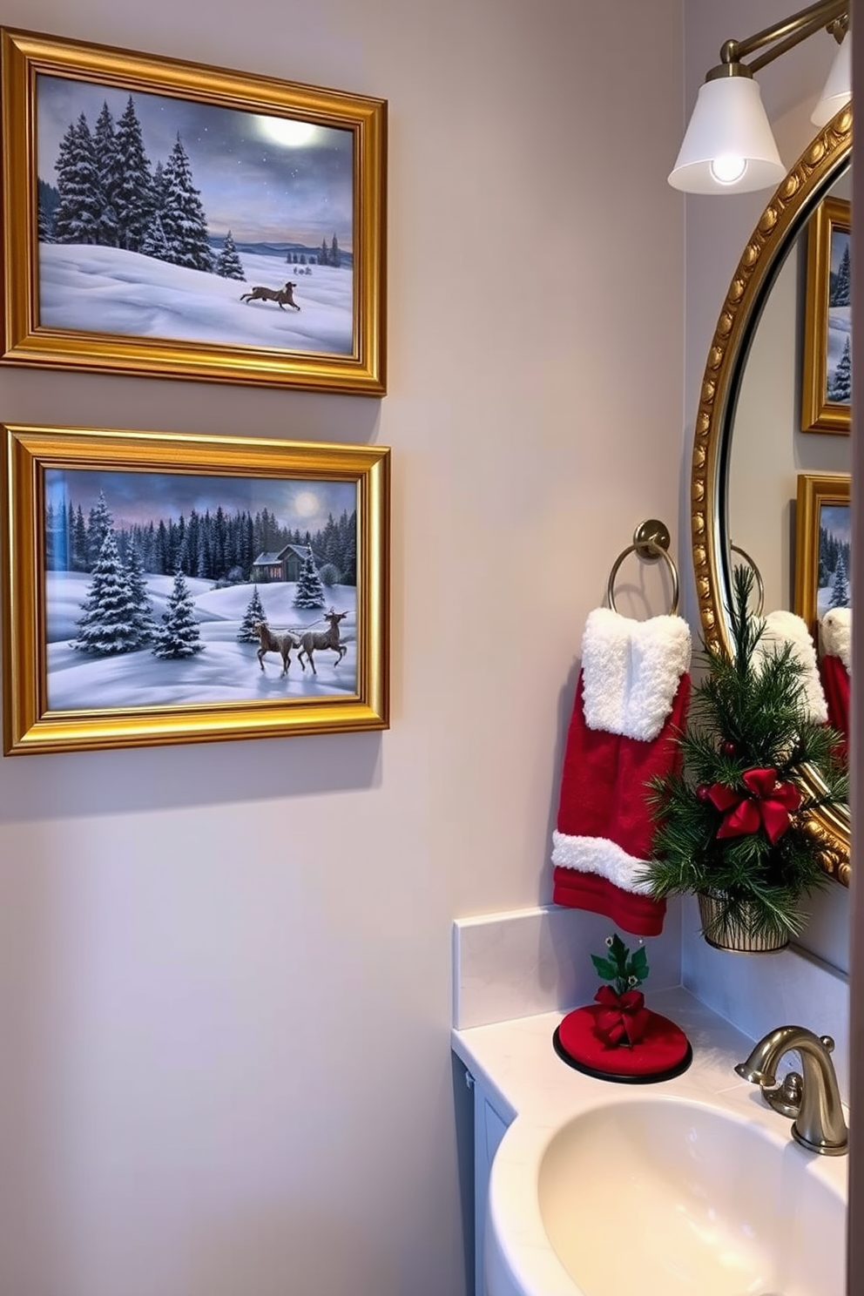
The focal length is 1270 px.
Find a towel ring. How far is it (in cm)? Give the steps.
Position in the image: (651, 552)
Edge pixels: (617, 610), (662, 523)
Size in the image = sqrt((662 - 617)^2 + (610 - 523)^2) = 98 px
Real size: about 13.6 cm
Depth = focal length * real size / size in the image = 1270 * 13.6 / 98 = 176.2 cm
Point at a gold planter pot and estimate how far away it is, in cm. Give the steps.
Position in the image: (732, 928)
Edge pixels: (697, 898), (772, 951)
Size in the image = sqrt((772 - 697)^2 + (951 - 898)^2) = 92 px
Real size: about 10.9 cm
Depth = focal length * real size / size in the image = 1270 * 10.9 / 92 = 150.5 cm
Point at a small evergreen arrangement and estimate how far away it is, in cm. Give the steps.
Position in the image: (745, 784)
Edge pixels: (739, 927), (750, 571)
Size in the image = sqrt((750 - 739)^2 + (927 - 571)^2) = 356 px
Real size: about 41.6 cm
Depth = focal length * real size / size in the image = 1270 * 41.6 / 356 = 148.4 cm
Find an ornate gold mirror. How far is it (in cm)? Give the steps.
Position in the image: (723, 406)
Edge pixels: (826, 866), (846, 108)
Size in the image = sqrt((846 - 826)^2 + (866 - 108)^2) = 758 px
Real size: about 96.3 cm
Depth = focal length * real size / size in the image = 1270 * 96.3 / 758 = 161.3 cm
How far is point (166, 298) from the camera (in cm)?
148.1
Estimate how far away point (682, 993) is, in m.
1.799
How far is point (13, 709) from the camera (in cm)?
143.3
